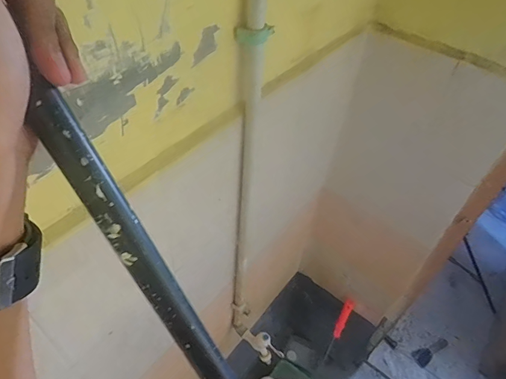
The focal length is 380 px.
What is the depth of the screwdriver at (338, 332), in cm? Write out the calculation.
Edge pixels: (351, 300), (323, 360)
Actual span across the view: about 26.0 cm
Span in the image = sqrt((351 - 323)^2 + (360 - 300)^2) = 66 px
Depth = focal length * actual span / span in the image = 380 * 26.0 / 66 = 149.7 cm
